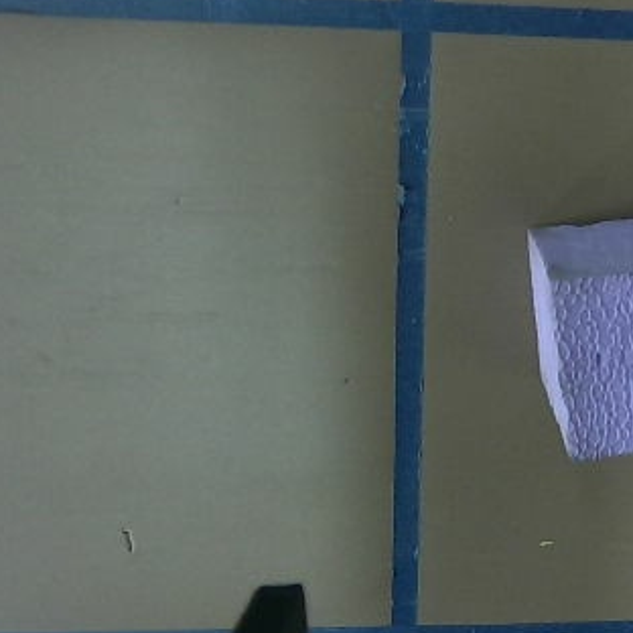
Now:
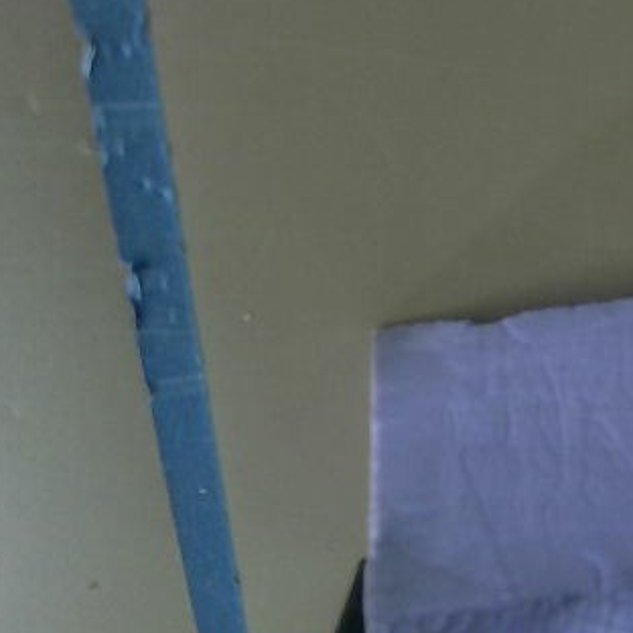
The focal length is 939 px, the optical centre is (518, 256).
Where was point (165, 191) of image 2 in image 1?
[423, 151]
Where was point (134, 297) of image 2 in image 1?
[401, 204]
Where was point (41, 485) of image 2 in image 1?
[335, 312]
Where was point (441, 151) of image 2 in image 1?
[547, 137]
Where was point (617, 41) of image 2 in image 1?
[626, 90]
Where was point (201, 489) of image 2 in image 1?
[413, 320]
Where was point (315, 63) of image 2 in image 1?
[496, 94]
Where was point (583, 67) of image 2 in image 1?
[611, 101]
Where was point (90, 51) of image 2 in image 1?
[404, 85]
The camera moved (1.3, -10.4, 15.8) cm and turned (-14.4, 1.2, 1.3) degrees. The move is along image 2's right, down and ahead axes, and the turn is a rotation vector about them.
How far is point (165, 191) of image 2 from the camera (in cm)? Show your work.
Same point in image 1: (423, 151)
Lens distortion: small
Without the rotation = (423, 151) rotated by (14.4, -1.2, -1.3) degrees = (391, -98)
Shift in y = -98 - 191 = -289 px
Pixels from centre = -98 - 256 = -354 px
Depth = (focal length * move down - pixels from centre * move ahead) / shift = (939 * (-10.4) - (-354) * 15.8) / (-289) = (-9765.6 - (-5593.2)) / (-289) = -4172.4 / (-289) = 14.4 cm
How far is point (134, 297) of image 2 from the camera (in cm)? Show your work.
Same point in image 1: (401, 204)
Lens distortion: small
Without the rotation = (401, 204) rotated by (14.4, -1.2, -1.3) degrees = (371, -39)
Shift in y = -39 - 297 = -336 px
Pixels from centre = -39 - 256 = -295 px
Depth = (focal length * move down - pixels from centre * move ahead) / shift = (939 * (-10.4) - (-295) * 15.8) / (-336) = (-9765.6 - (-4661)) / (-336) = -5104.6 / (-336) = 15.2 cm
